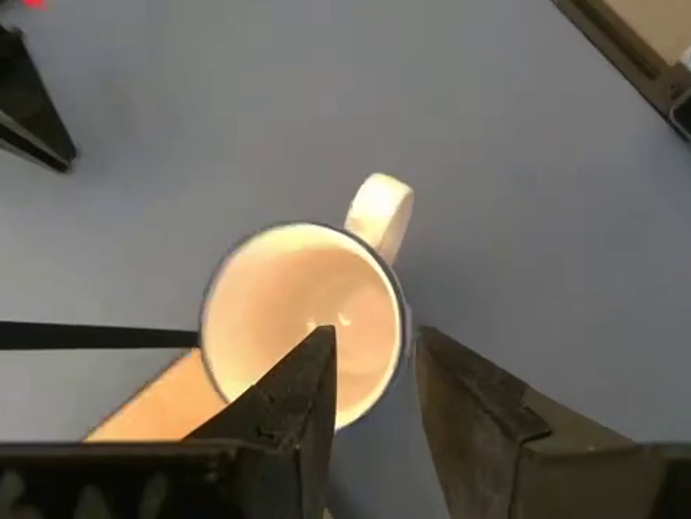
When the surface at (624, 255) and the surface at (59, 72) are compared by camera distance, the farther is the surface at (59, 72).
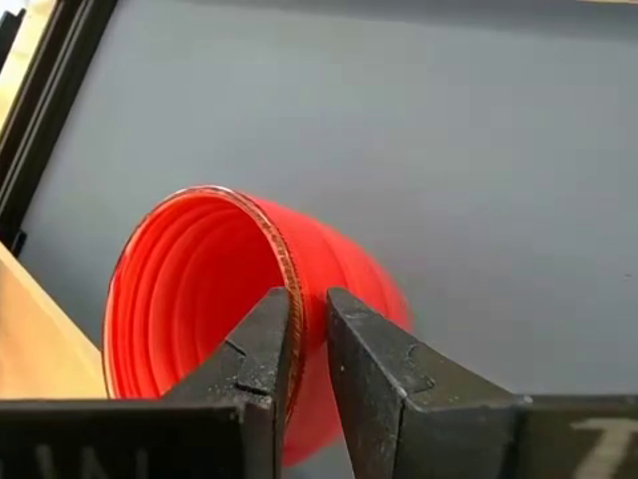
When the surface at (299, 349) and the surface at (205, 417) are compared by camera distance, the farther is the surface at (299, 349).
